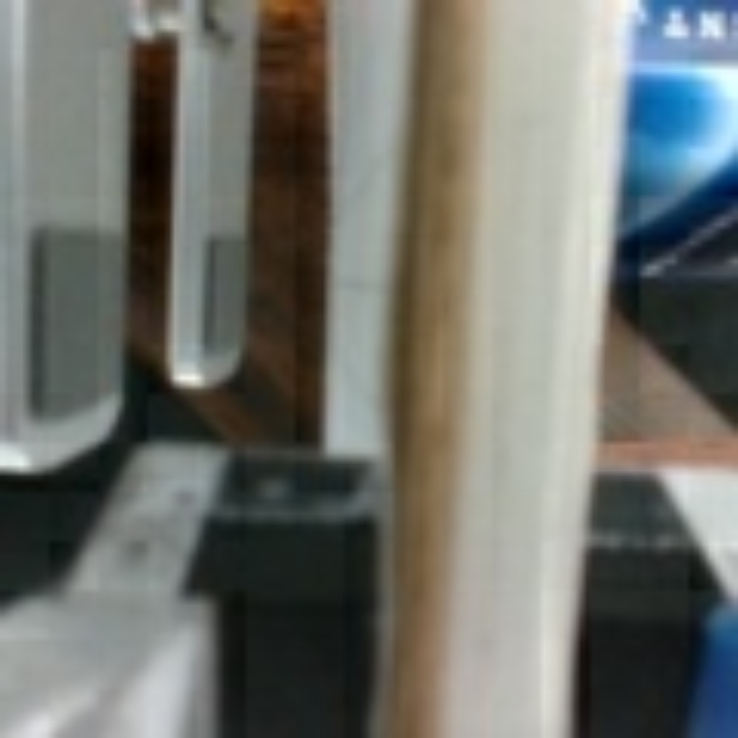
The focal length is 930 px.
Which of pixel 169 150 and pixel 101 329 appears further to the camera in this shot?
pixel 169 150

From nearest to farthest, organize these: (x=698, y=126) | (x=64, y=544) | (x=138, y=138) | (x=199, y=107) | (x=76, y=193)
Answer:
(x=76, y=193), (x=199, y=107), (x=698, y=126), (x=138, y=138), (x=64, y=544)

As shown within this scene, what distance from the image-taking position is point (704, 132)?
27.9 cm

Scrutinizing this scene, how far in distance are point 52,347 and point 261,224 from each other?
30.7 cm

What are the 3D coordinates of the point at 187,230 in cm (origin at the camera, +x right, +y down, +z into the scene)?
(-2.6, -2.1, 11.5)

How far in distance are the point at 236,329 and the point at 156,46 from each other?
0.210 m

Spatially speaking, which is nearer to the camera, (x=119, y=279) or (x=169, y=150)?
(x=119, y=279)

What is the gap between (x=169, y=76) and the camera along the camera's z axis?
31.7 centimetres

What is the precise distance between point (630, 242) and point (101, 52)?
0.301m

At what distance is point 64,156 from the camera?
0.075m

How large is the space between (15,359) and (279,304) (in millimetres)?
302

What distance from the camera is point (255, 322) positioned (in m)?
0.370

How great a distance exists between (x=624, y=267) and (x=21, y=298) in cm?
33.5

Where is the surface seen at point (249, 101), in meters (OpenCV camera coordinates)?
(-0.021, -0.041, 0.130)

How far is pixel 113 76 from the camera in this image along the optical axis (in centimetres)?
8.3

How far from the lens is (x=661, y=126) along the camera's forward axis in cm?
27.4

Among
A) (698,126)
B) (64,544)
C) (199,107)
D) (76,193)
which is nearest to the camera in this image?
(76,193)

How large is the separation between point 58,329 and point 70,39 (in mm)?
23

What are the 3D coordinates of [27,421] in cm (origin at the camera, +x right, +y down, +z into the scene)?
(-2.9, 0.2, 7.4)

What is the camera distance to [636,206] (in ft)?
1.065

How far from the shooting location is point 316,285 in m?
0.375

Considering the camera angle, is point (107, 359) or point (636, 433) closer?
point (107, 359)

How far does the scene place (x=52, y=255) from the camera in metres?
0.075
